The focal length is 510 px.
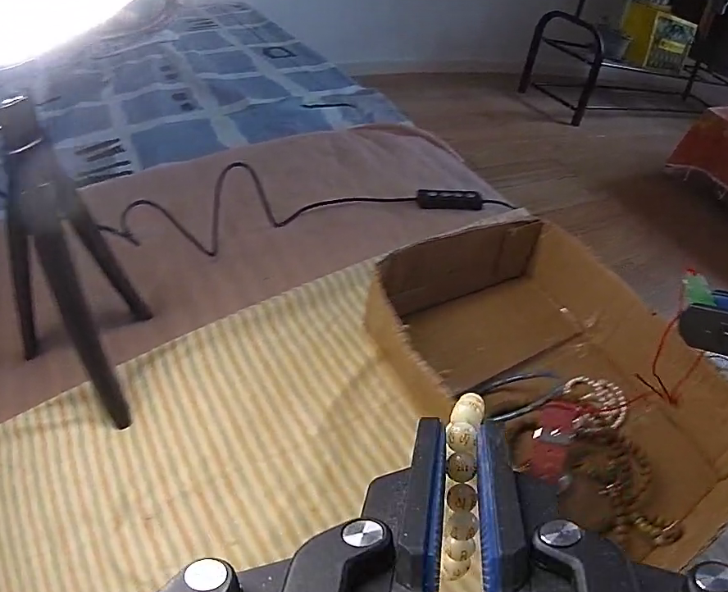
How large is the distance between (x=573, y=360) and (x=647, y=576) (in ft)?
1.014

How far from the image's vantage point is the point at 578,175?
1330mm

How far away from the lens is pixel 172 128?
24.43 inches

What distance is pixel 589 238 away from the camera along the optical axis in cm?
108.3

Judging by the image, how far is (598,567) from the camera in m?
0.063

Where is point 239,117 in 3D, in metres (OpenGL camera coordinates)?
(-0.177, 0.241, -0.652)

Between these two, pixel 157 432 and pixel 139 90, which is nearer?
pixel 157 432

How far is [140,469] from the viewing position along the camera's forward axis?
270 mm

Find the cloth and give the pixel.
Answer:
(45, 528)

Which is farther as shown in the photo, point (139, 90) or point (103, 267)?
point (139, 90)

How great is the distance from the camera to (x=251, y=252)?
16.82 inches

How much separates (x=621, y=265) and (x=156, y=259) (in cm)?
96.7

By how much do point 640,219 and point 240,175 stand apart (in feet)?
3.616

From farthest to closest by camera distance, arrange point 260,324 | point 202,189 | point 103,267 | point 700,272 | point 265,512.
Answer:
point 700,272
point 202,189
point 260,324
point 103,267
point 265,512

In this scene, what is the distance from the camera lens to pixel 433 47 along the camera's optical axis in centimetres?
179.6

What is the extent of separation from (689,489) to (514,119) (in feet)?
5.044

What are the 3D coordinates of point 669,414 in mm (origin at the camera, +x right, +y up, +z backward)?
(219, -87, -312)

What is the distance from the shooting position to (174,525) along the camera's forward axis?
247 millimetres
